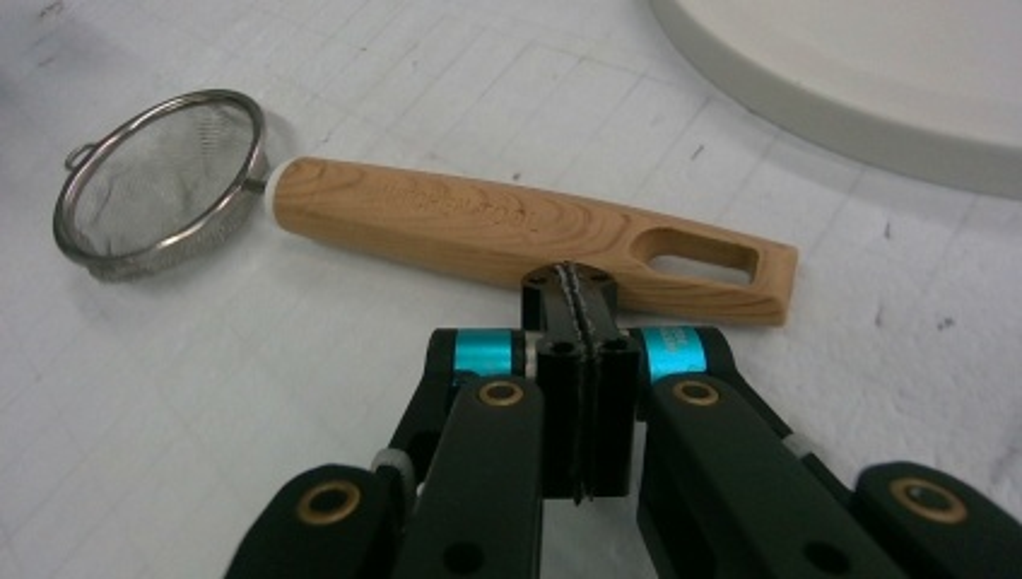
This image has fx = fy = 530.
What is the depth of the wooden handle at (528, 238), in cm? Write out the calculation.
True size: about 12.2 cm
Edge pixels: (268, 190), (791, 287)
Size in pixels = sqrt((791 - 268)^2 + (287 - 190)^2) = 532 px
Distance = focal length * true size / size in pixels = 530 * 12.2 / 532 = 12.2 cm
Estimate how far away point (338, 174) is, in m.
0.13
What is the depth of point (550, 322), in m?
0.08
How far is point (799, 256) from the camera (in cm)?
10.6
